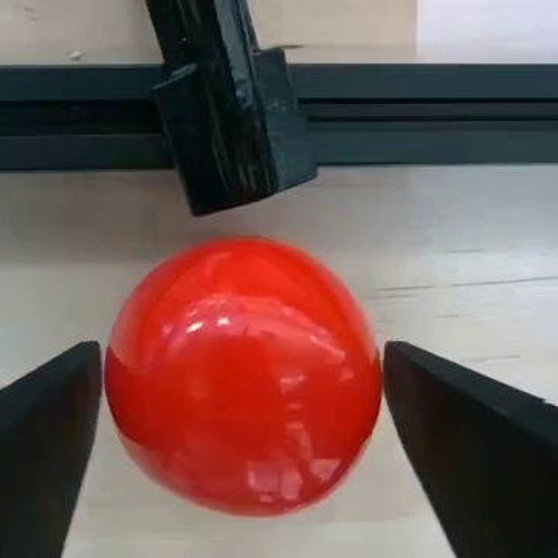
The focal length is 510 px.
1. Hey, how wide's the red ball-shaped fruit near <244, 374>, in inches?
approximately 2.0 in
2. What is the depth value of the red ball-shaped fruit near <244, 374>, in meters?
approximately 0.087 m
